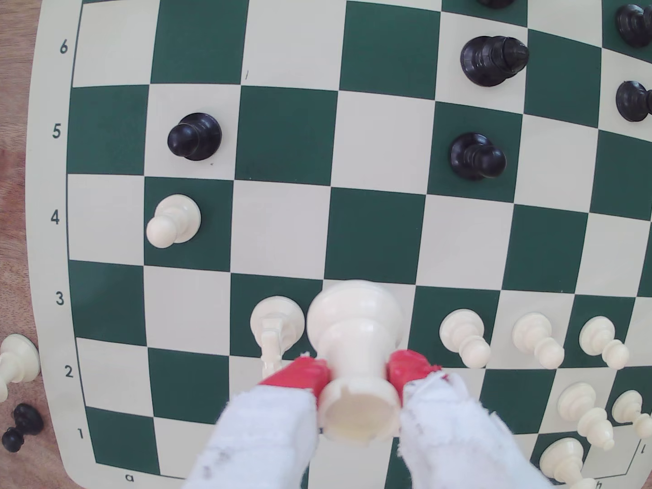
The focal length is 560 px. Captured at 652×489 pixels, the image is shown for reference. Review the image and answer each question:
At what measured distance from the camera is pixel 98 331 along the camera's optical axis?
0.23 meters

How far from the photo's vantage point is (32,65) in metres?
0.20

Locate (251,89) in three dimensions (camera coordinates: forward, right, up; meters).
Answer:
(0.210, -0.029, 0.061)

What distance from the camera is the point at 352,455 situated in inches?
9.86

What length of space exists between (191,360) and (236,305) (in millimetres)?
34

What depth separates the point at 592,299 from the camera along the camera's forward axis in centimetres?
23.4

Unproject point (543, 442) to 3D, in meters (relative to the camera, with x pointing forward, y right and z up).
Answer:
(0.253, 0.112, -0.102)

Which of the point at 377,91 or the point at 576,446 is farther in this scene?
the point at 576,446

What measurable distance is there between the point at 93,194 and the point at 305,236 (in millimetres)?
93

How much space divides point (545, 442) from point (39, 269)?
26.3 centimetres

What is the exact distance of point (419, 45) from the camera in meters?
0.21

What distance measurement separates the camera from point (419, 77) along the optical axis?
0.689ft

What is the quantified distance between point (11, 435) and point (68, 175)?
13.3 centimetres

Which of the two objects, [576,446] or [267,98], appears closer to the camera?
[267,98]

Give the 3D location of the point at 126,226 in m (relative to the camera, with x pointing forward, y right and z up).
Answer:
(0.222, -0.084, 0.008)

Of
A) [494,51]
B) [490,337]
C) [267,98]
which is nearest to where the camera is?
[494,51]

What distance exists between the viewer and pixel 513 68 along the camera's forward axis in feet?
0.57

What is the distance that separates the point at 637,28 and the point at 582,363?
0.539ft

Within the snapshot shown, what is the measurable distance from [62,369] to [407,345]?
0.540 feet

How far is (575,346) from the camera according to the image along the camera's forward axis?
0.787 ft

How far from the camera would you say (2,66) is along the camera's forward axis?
0.20 meters

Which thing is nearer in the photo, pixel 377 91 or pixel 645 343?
pixel 377 91

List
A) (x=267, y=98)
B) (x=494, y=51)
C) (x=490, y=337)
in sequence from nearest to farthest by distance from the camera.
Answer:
(x=494, y=51) < (x=267, y=98) < (x=490, y=337)
